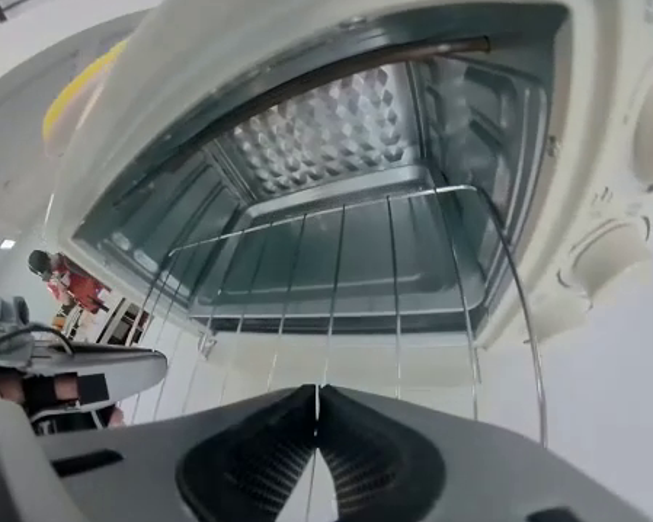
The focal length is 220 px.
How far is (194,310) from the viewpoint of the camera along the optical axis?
23.6 cm

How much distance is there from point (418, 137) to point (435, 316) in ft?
0.76

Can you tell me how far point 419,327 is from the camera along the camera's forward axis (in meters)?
0.20

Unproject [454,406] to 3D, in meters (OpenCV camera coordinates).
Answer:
(0.116, 0.127, 0.156)

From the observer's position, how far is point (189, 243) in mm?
259

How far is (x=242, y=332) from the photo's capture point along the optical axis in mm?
270

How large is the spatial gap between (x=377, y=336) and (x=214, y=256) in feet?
0.81

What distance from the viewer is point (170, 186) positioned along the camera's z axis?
238 millimetres

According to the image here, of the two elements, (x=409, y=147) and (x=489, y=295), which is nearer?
(x=489, y=295)

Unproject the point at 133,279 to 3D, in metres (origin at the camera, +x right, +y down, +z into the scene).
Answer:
(-0.205, 0.017, 0.183)

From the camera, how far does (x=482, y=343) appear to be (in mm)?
160

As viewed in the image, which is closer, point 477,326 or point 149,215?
point 477,326

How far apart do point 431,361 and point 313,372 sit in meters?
0.12

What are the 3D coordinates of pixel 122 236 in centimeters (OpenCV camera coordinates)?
(-21.3, -3.0, 17.7)

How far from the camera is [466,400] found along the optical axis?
155 millimetres

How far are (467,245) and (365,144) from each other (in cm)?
20.5

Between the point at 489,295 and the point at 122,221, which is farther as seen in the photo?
the point at 122,221

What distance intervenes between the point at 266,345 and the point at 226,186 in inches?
10.20

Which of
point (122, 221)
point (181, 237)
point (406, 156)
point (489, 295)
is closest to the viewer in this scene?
point (489, 295)

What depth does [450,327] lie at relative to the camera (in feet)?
0.61

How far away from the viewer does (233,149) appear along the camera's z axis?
0.31 metres

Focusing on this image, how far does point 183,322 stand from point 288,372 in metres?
0.15

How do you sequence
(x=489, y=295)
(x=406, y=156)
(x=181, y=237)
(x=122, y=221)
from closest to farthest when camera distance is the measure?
(x=489, y=295)
(x=122, y=221)
(x=181, y=237)
(x=406, y=156)
